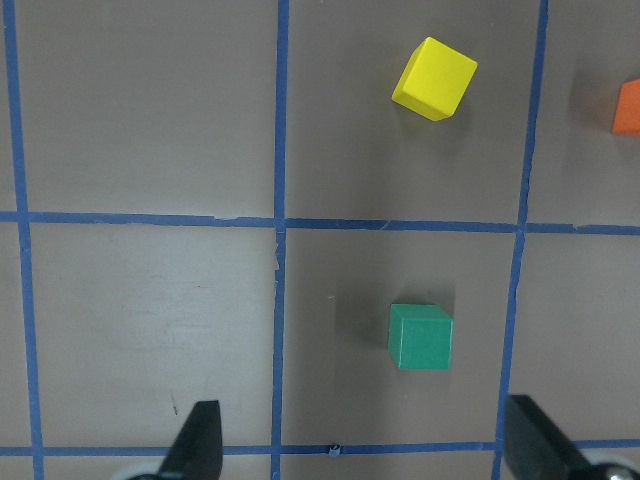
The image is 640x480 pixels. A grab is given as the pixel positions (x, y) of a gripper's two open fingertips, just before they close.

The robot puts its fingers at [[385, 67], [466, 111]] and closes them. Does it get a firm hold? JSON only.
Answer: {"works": true}

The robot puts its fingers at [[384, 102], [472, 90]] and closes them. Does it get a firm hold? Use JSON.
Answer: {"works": true}

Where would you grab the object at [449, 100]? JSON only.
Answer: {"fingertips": [[394, 65], [463, 102]]}

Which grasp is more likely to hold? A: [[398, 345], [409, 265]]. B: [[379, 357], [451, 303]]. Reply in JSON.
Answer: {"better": "B", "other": "finger_hits_object"}

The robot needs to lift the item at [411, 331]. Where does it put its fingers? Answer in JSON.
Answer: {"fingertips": [[413, 289], [421, 375]]}

